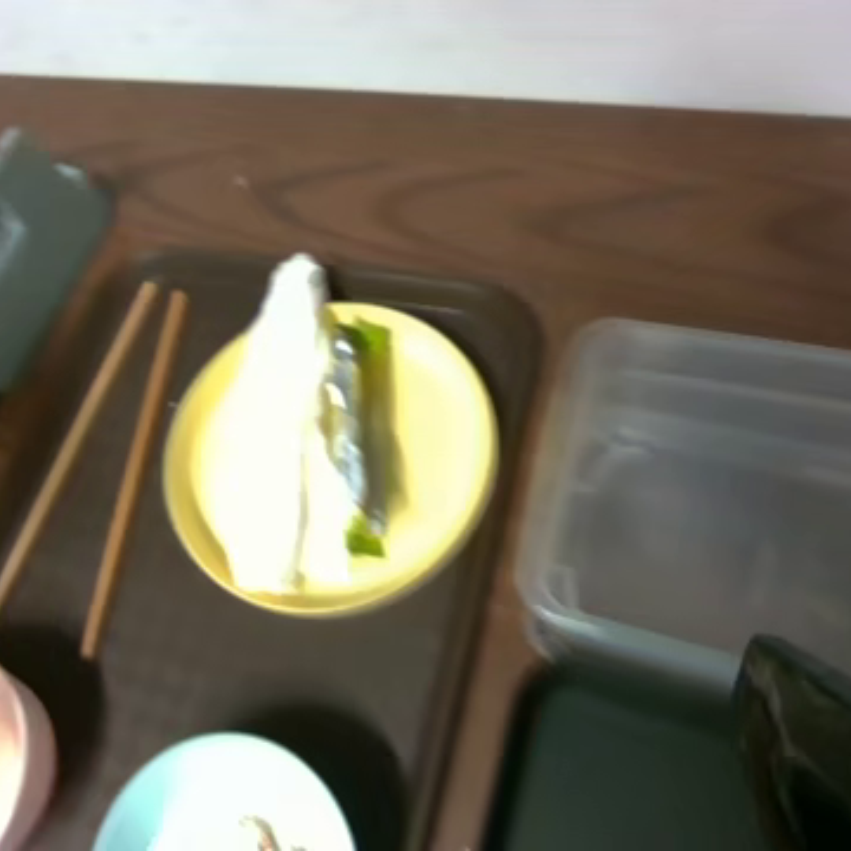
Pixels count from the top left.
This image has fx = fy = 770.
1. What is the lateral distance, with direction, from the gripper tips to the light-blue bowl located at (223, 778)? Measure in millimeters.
58mm left
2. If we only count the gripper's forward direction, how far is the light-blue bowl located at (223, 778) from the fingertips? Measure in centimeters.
18.3cm
